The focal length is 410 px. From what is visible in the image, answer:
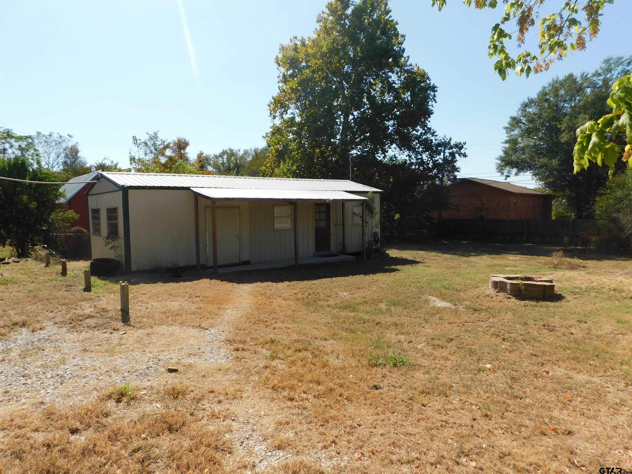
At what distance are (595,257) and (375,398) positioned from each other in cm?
1683

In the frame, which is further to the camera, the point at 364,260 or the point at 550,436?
the point at 364,260

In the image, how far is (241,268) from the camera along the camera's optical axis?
1268 centimetres

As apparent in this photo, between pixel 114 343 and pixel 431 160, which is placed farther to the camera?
pixel 431 160

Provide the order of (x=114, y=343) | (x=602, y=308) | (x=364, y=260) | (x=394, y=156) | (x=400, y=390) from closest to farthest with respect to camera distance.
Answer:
(x=400, y=390), (x=114, y=343), (x=602, y=308), (x=364, y=260), (x=394, y=156)

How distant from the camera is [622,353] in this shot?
5516 mm

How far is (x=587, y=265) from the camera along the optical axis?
14305 mm

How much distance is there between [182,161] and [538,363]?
3345 cm

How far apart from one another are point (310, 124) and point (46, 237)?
1547cm

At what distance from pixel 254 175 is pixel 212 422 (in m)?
54.4

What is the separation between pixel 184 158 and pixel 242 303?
3588 cm

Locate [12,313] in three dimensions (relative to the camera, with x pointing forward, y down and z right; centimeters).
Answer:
(688, 128, -511)

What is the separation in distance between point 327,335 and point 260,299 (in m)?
2.72

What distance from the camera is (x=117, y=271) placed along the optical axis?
11.8 meters

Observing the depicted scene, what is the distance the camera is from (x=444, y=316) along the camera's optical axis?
24.4ft

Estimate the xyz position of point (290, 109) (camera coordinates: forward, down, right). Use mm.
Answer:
(27969, -8737, -1739)

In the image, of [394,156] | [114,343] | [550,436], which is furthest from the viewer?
[394,156]

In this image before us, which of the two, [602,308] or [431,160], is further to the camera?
[431,160]

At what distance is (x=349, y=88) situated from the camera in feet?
84.8

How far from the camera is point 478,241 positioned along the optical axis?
2542 centimetres

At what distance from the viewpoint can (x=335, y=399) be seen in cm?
416

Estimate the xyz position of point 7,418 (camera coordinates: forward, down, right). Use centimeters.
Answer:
(351, 156, -265)

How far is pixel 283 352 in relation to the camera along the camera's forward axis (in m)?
5.43
